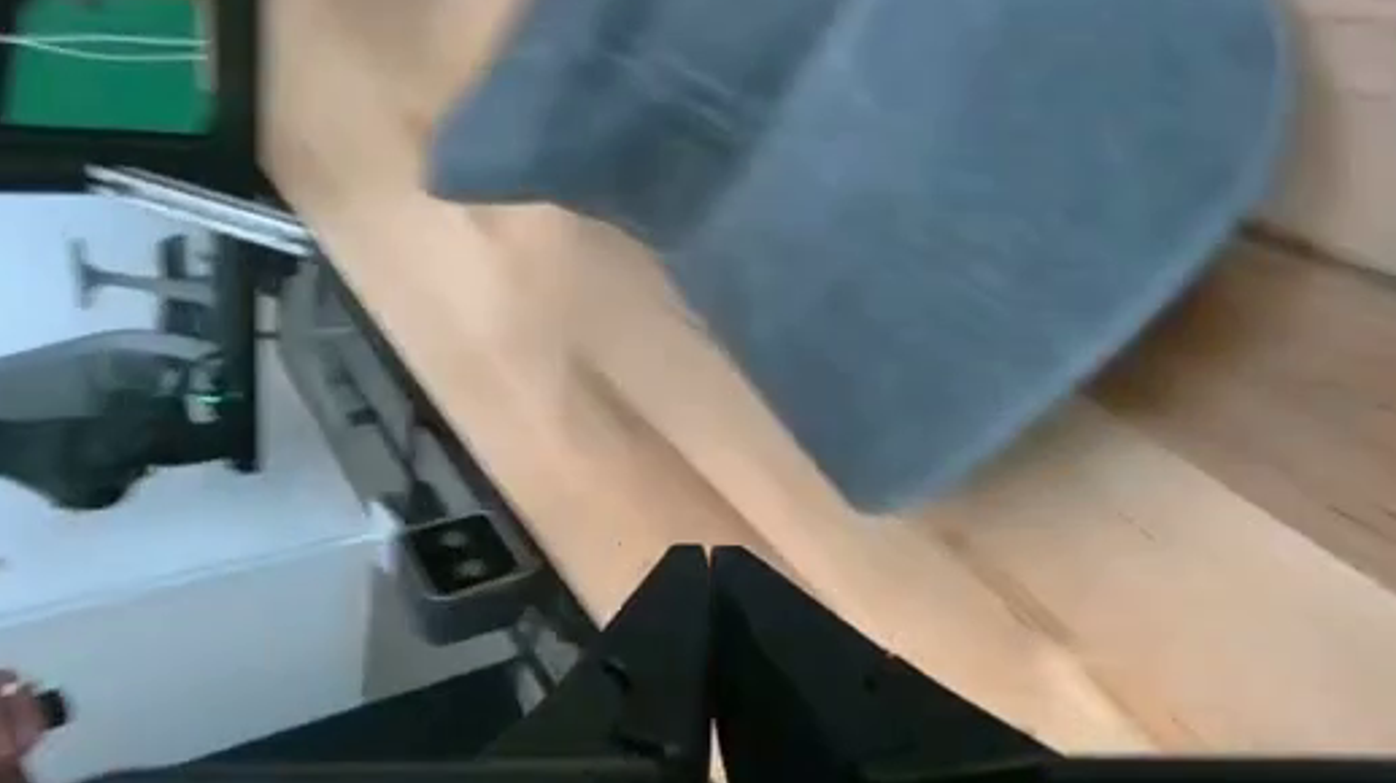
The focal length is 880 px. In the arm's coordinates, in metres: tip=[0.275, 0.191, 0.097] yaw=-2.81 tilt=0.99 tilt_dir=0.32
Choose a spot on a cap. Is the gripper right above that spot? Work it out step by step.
Cap: pixel (892, 198)
Spot straight below the gripper: (1162, 424)
Offset right in the picture ≈ -0.031 m
Offset up in the picture ≈ 0.040 m
Picture right, in the arm's axes = (cos(yaw), sin(yaw)) = (cos(-2.81), sin(-2.81)) = (-0.946, -0.326)
Picture up, in the arm's axes = (-sin(yaw), cos(yaw)) = (0.326, -0.946)
Move = offset right · picture right + offset up · picture up = -0.031 · (-0.946, -0.326) + 0.040 · (0.326, -0.946) = (0.042, -0.028) m
New position = tip + move = (0.275, 0.191) + (0.042, -0.028) = (0.317, 0.163) m
Length of the move = √(0.042² + (-0.028)²) = 0.050 m
Lined up (within 0.02 m)? 0.050 ≥ 0.02, so no
